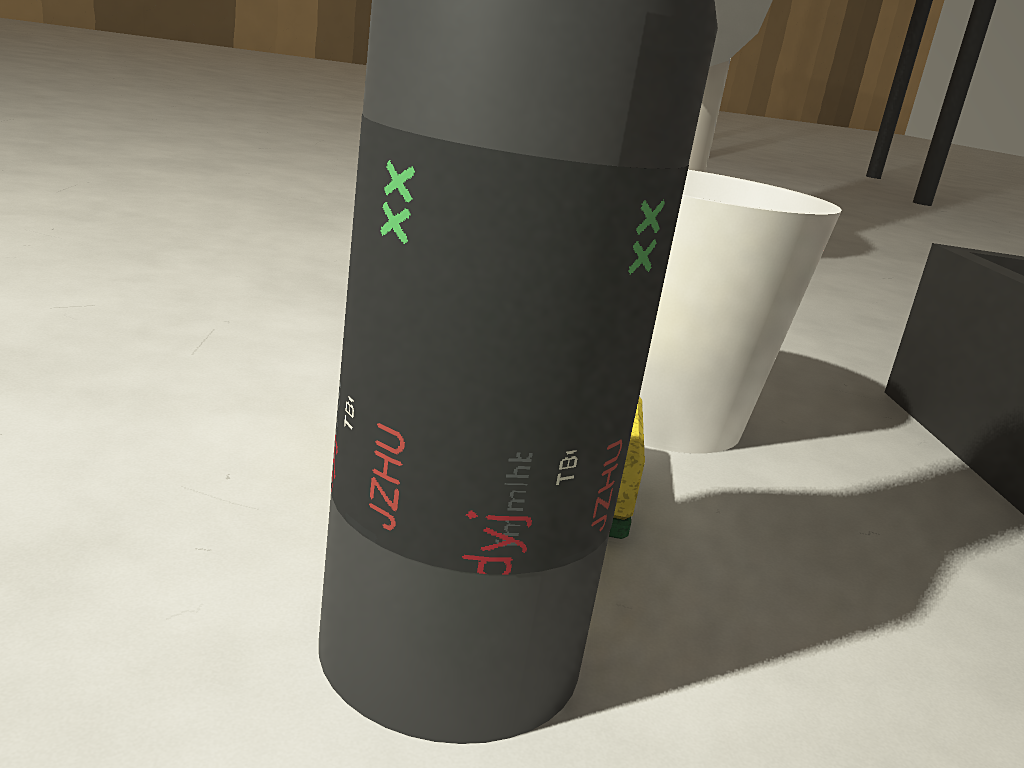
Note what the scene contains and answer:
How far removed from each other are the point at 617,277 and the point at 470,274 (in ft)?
0.082

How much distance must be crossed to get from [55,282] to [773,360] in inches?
12.52

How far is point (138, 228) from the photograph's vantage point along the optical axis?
0.516 meters

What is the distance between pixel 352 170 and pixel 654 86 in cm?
73.9

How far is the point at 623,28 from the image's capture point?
130mm

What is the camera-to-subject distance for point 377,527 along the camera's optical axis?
164 mm

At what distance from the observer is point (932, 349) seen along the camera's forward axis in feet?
1.295

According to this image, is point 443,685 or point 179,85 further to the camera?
point 179,85

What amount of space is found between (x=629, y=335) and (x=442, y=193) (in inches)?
1.64

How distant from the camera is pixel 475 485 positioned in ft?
0.506

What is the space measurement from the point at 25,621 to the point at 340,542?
0.247 feet

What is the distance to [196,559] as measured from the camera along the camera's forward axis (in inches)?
8.66

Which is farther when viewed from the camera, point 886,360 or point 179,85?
point 179,85

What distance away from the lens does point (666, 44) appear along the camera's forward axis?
0.135 m

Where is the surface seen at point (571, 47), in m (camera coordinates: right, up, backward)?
(0.009, 0.049, -0.129)

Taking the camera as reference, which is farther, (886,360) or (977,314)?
(886,360)

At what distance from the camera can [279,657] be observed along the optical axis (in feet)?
0.627

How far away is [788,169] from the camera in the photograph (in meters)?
1.594

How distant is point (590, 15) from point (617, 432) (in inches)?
2.88

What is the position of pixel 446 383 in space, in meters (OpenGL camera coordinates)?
(-0.011, 0.000, -0.149)

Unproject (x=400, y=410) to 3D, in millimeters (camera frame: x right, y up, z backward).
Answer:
(-20, -5, -154)

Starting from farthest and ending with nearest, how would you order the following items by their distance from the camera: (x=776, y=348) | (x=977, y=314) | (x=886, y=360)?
(x=886, y=360)
(x=977, y=314)
(x=776, y=348)

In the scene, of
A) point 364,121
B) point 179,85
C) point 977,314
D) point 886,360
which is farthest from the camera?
point 179,85
